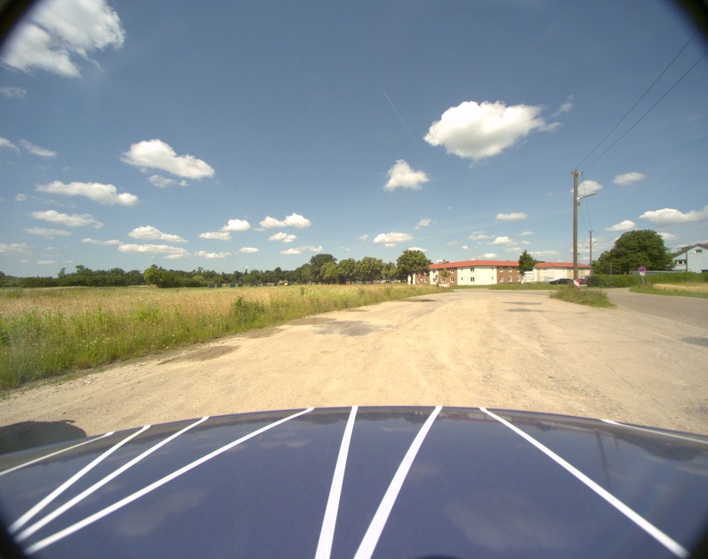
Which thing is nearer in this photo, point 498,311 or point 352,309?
point 498,311

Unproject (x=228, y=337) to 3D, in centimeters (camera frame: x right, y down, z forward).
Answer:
(-406, 177, 796)

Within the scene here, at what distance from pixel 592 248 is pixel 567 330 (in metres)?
45.4

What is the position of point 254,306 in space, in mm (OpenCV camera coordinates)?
(-4201, 1009, 10331)

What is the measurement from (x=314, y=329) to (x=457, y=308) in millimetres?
8957

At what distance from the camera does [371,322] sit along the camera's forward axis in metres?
10.6

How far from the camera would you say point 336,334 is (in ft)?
27.2

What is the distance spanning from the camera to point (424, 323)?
9784mm

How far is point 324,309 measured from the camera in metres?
13.6

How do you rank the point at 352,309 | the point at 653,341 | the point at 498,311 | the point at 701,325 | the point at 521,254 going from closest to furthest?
the point at 653,341 < the point at 701,325 < the point at 498,311 < the point at 352,309 < the point at 521,254

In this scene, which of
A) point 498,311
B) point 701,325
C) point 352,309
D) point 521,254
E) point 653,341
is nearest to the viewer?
point 653,341

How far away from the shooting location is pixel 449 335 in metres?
7.64

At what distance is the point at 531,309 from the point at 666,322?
4.73 metres

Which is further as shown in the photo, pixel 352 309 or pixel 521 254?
pixel 521 254

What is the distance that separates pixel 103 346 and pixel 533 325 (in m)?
12.1

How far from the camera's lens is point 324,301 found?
45.7 ft

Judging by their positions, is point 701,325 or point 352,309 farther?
point 352,309

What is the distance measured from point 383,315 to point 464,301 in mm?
9907

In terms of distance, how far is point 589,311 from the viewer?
1136 centimetres

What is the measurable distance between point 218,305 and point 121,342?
3873mm

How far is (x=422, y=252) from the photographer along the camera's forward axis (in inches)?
2453

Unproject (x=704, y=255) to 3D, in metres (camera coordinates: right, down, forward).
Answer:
(94.06, -7.35, 66.94)

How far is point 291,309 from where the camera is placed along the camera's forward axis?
1211cm
